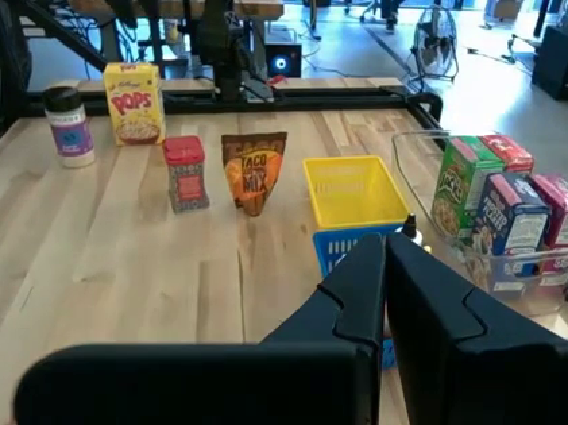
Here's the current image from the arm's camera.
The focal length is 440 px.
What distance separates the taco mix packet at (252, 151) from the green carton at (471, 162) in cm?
approximately 26.2 cm
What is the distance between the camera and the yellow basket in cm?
approximately 63.2 cm
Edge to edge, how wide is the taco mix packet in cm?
approximately 6.6 cm
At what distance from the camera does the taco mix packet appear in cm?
approximately 54.6 cm
